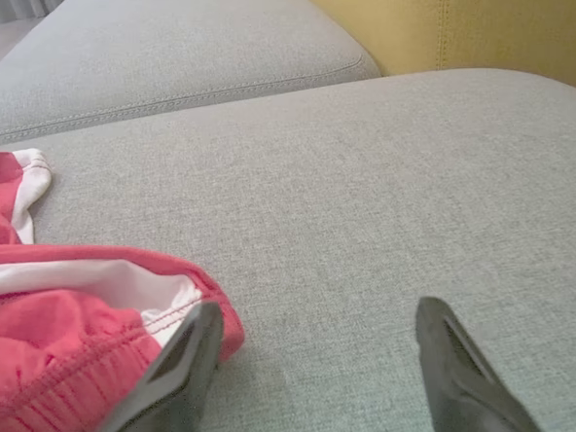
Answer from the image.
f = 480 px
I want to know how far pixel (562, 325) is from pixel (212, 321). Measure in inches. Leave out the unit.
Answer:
5.4
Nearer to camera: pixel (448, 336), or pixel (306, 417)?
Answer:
pixel (448, 336)
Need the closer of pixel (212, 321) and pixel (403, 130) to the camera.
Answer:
pixel (212, 321)
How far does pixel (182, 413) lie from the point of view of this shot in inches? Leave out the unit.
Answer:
3.2
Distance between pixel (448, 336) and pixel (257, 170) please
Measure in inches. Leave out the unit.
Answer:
8.2
